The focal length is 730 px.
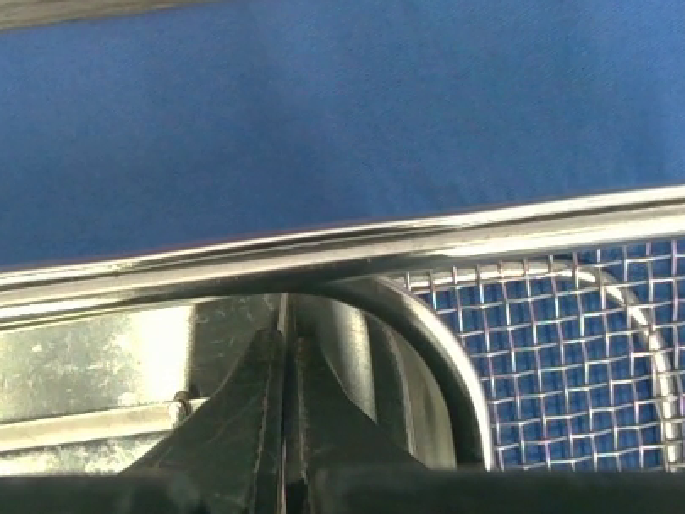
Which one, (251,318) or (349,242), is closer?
(349,242)

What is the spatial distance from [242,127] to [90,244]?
4.2 centimetres

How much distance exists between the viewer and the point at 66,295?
0.091 meters

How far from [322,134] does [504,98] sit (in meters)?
0.039

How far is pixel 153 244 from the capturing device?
15.7cm

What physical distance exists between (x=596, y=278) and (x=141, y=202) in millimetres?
98

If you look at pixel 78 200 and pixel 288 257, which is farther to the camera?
pixel 78 200

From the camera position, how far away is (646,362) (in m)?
0.162

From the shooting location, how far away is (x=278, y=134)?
15.5 cm

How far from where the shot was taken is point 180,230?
6.16 inches

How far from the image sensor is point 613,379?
0.161 m

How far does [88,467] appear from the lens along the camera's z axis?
6.07 inches

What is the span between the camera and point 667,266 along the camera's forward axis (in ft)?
0.518

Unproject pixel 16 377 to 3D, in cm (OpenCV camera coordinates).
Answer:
(-6.9, 2.6, 15.1)

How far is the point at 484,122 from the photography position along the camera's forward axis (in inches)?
6.16

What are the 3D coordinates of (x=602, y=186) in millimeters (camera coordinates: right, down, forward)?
(55, -15, 158)

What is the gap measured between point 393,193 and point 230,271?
0.071m

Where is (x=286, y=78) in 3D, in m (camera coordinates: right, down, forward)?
(-0.012, -0.038, 0.154)

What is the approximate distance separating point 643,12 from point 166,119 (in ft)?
0.335

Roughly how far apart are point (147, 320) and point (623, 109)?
0.109 metres
